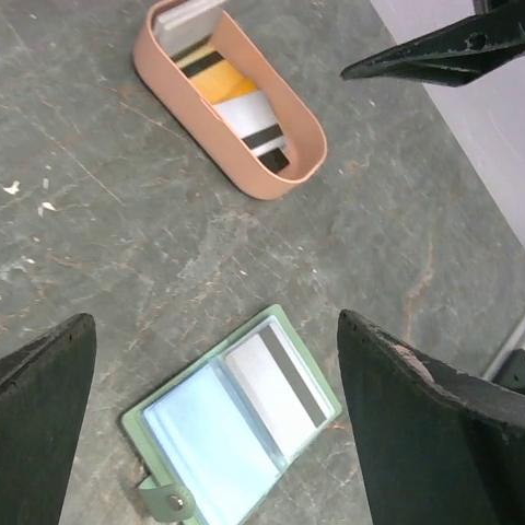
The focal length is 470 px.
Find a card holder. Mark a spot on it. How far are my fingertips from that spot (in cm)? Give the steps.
Where the fingertips would meet: at (214, 323), depth: about 14.9 cm
Card holder: at (230, 417), depth: about 32.5 cm
Ahead = object depth - fingertip depth = 32.5 - 14.9 = 17.6 cm
Right of the fingertips: about 0.8 cm
Down from the fingertips: about 8.7 cm
Total distance = sqrt(ahead^2 + right^2 + down^2) = sqrt(17.6^2 + 0.8^2 + 8.7^2) = 19.6 cm
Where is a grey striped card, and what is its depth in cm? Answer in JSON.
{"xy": [280, 377], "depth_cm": 35.6}
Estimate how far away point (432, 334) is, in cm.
49.1
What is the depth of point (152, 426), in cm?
29.6
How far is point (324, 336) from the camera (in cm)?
41.2
